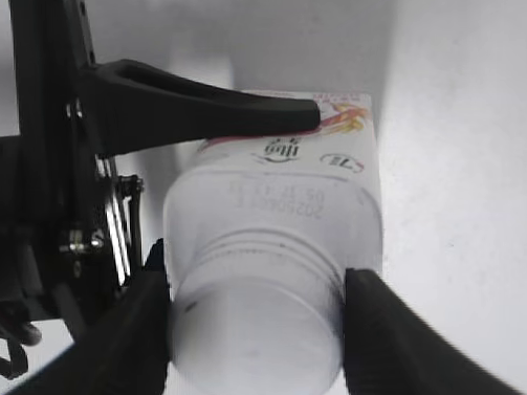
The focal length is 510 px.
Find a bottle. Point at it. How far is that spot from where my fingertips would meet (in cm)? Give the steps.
Where the fingertips would meet: at (258, 309), depth ≈ 12.1 cm
Bottle: at (268, 216), depth ≈ 11.5 cm
Ahead = object depth − fingertip depth = 11.5 − 12.1 = -0.6 cm
Right of the fingertips ≈ 0.2 cm
Down from the fingertips ≈ -2.2 cm
Distance = √(ahead² + right² + down²) = √((-0.6)² + 0.2² + (-2.2)²) = 2.3 cm
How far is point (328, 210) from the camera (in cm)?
11.8
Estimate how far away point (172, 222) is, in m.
0.131
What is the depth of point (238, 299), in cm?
10.3
